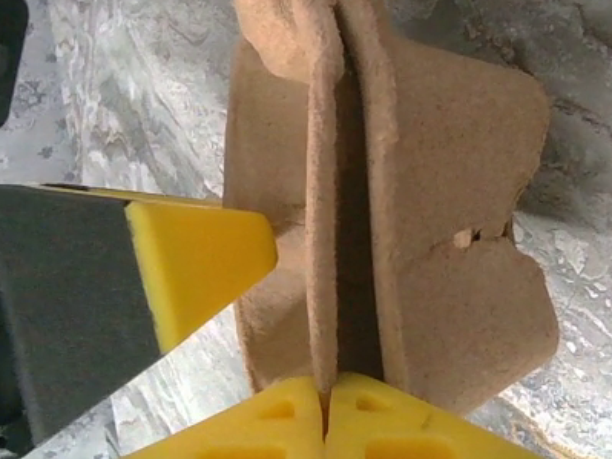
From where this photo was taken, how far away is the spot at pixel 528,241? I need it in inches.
About 6.2 in

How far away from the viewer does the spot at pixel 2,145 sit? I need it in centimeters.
About 55.6 cm

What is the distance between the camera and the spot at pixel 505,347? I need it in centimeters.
About 11.9 cm

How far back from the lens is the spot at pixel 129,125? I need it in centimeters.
About 39.4 cm

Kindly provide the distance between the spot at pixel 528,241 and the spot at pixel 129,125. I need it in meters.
About 0.304 m

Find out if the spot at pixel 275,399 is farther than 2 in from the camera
Yes

